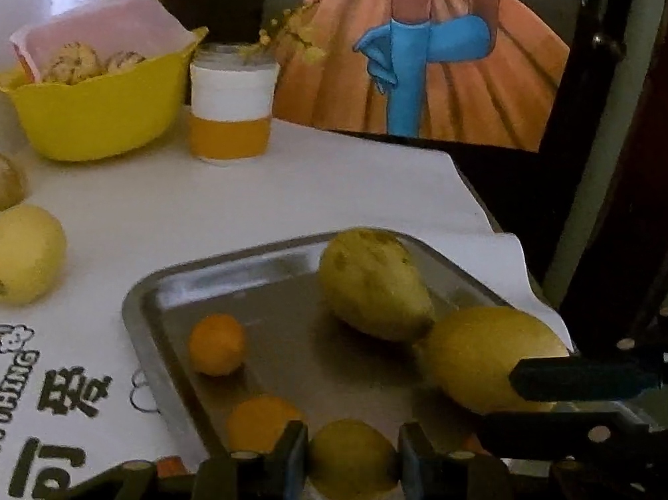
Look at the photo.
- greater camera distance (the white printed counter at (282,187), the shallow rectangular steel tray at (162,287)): The white printed counter.
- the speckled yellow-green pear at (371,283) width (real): 5.0 centimeters.
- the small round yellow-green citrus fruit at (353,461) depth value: 13.4 centimeters.
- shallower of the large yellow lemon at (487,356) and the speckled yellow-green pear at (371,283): The large yellow lemon.
